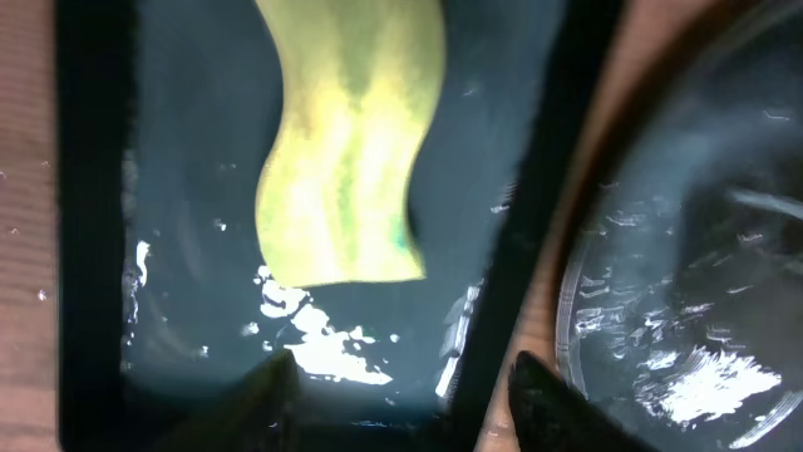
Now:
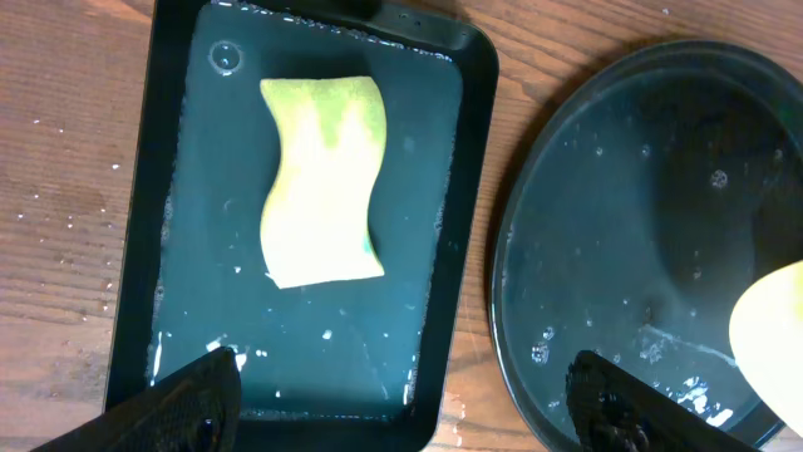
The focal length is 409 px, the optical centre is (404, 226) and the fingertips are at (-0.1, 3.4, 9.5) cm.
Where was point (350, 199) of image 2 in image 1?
[381, 174]
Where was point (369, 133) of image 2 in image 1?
[416, 72]
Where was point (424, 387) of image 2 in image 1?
[465, 397]
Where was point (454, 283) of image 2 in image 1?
[519, 287]
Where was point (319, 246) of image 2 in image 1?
[335, 242]
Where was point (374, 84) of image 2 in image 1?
out of view
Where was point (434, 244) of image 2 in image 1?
[497, 230]
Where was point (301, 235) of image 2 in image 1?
[310, 226]
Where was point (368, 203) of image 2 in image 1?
[407, 178]
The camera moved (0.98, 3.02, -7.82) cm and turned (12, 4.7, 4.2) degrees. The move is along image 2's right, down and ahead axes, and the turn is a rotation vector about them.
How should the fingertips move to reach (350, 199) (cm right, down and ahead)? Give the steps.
Match in image 1: (381, 174)
Lens distortion: small
Without the rotation = (381, 174) rotated by (-12, -4.7, -4.2) degrees = (347, 263)
Shift in y = 263 - 199 = 64 px
Pixels from centre = 263 - 226 = 37 px
Depth = (focal length * move down - pixels from centre * move ahead) / shift = (409 * 3.02 - 37 * (-7.82)) / 64 = (1235.18 - (-289.34)) / 64 = 1524.52 / 64 = 23.8 cm
Right of the camera = (x - centre x) * depth / focal length = (350 - 404) * 23.8 / 409 = -3.1 cm
Down from the camera = (y - centre y) * depth / focal length = (199 - 226) * 23.8 / 409 = -1.6 cm
Offset = (right, down, depth) - fingertips = (-3.1, -1.6, 23.8) - (-0.1, 3.4, 9.5) = (-3.0, -5.0, 14.3) cm
Between the fingers? no
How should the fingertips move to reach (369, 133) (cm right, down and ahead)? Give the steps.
Match in image 1: (416, 72)
Lens distortion: small
Without the rotation = (416, 72) rotated by (-12, -4.7, -4.2) degrees = (375, 164)
Shift in y = 164 - 133 = 31 px
Pixels from centre = 164 - 226 = -62 px
Depth = (focal length * move down - pixels from centre * move ahead) / shift = (409 * 3.02 - (-62) * (-7.82)) / 31 = (1235.18 - 484.84) / 31 = 750.34 / 31 = 24.2 cm
Right of the camera = (x - centre x) * depth / focal length = (369 - 404) * 24.2 / 409 = -2.1 cm
Down from the camera = (y - centre y) * depth / focal length = (133 - 226) * 24.2 / 409 = -5.5 cm
Offset = (right, down, depth) - fingertips = (-2.1, -5.5, 24.2) - (-0.1, 3.4, 9.5) = (-2.0, -8.9, 14.7) cm
Between the fingers? no
